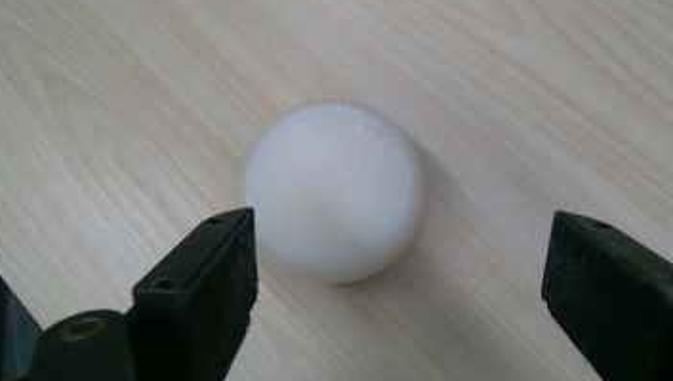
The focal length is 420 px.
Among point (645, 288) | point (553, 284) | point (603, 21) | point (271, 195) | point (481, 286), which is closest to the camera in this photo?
point (645, 288)

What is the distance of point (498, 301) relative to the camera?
0.160 metres

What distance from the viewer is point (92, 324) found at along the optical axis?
0.066m

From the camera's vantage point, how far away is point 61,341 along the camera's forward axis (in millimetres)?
62

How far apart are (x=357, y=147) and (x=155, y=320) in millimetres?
92

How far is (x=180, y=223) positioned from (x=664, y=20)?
0.770 ft

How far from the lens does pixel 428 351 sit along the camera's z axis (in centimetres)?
15.9

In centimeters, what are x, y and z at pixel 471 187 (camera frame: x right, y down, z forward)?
(5.7, -0.1, 17.2)

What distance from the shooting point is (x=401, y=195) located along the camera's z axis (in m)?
0.139

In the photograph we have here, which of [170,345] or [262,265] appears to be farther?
[262,265]

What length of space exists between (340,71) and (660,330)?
0.157 meters

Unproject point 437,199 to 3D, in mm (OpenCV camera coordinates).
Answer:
(43, 4, 172)

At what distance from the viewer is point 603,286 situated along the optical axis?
74 mm

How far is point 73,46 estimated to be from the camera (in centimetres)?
20.4

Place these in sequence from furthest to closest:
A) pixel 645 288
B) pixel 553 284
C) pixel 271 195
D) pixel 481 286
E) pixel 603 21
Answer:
pixel 603 21 → pixel 481 286 → pixel 271 195 → pixel 553 284 → pixel 645 288

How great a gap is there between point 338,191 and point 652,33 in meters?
0.165

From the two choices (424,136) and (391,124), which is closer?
(391,124)

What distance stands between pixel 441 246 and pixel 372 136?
57mm

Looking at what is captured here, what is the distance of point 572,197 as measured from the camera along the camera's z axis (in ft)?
0.548

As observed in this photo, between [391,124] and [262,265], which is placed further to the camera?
[262,265]

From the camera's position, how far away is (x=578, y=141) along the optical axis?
17.2 centimetres

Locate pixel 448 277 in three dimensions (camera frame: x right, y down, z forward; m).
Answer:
(0.046, 0.035, 0.164)

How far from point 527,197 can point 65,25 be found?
22.8 centimetres
